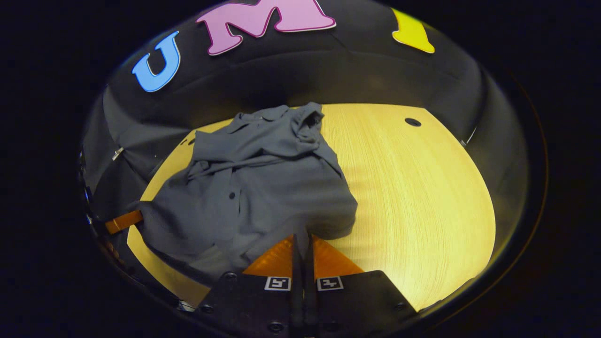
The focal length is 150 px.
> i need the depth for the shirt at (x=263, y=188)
The depth is 27.6 cm.
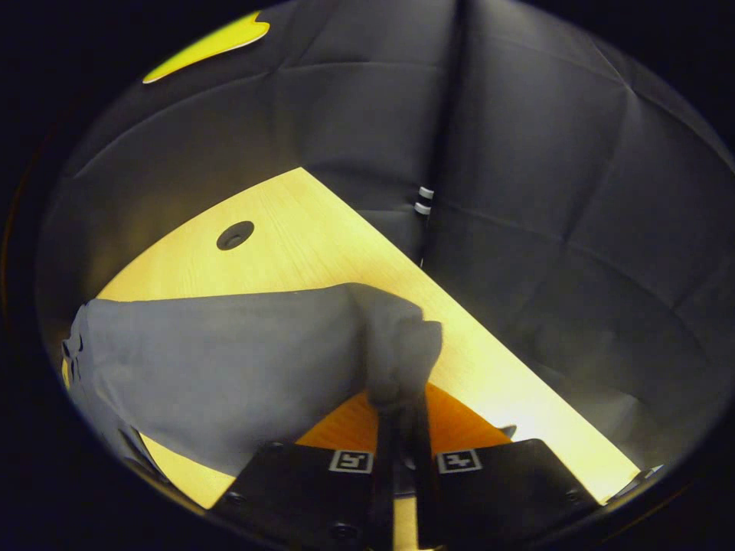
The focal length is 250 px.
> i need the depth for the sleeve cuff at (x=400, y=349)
The depth is 15.4 cm.
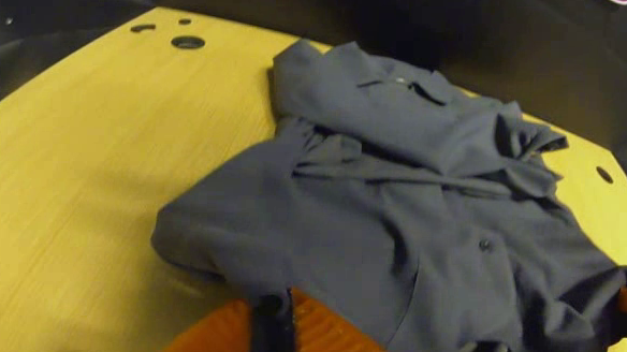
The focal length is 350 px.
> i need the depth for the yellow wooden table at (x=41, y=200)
The depth is 21.7 cm.
